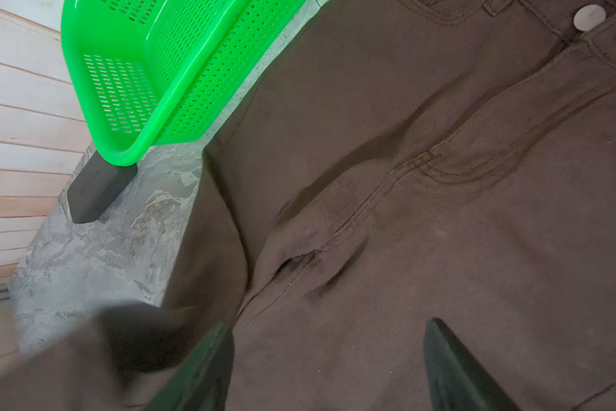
Give the along-axis distance from the fingertip plane to the trousers seen at (x=469, y=186).
4.1 inches.
Work out how far left or right the trousers seen at (x=469, y=186) is from the claw.
3.8 inches right.
